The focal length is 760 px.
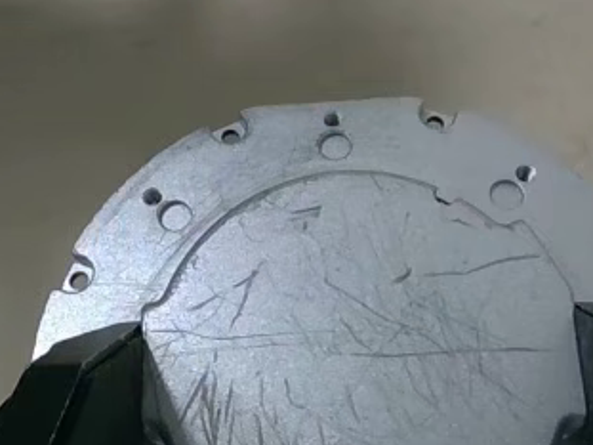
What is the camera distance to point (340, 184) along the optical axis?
107 mm

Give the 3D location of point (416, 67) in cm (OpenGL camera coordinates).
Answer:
(2.5, 3.2, -15.9)

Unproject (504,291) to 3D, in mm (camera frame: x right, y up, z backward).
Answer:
(27, -9, -99)

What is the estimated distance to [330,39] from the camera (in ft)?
0.537

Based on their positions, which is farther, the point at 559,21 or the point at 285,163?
the point at 559,21

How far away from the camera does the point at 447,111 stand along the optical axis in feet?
0.504

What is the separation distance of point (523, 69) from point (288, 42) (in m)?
0.049

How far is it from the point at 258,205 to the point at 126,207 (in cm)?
1.9

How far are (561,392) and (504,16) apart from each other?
0.095 meters

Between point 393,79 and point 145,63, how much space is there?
54mm

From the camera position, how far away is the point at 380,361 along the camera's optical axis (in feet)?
0.310

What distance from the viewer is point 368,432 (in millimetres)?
91

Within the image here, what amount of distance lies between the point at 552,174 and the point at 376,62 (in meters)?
0.061

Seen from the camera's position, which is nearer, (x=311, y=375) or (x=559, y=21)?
(x=311, y=375)

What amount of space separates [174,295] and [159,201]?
0.057 ft

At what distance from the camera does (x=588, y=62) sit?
156 mm

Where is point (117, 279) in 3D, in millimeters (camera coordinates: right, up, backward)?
(-25, -8, -103)

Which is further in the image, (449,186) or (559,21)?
(559,21)

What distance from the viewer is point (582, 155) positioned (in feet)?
0.485

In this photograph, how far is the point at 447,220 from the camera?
10.3 centimetres

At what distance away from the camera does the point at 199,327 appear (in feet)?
0.321
